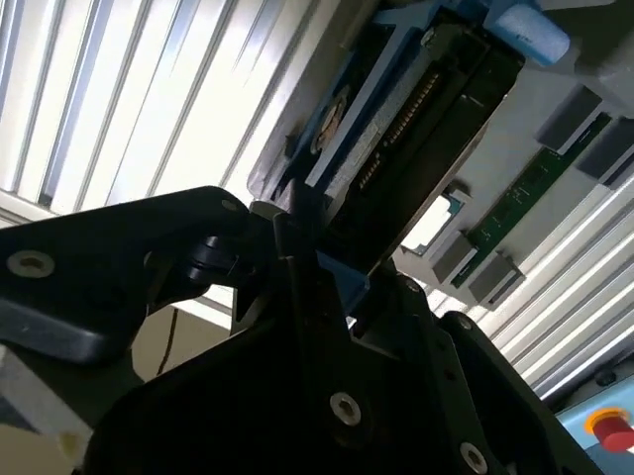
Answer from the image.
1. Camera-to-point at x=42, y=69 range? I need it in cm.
22.7 cm.
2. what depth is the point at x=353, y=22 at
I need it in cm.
20.5 cm.
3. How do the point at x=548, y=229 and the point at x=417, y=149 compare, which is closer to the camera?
The point at x=417, y=149.
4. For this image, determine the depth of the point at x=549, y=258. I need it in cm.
30.0 cm.
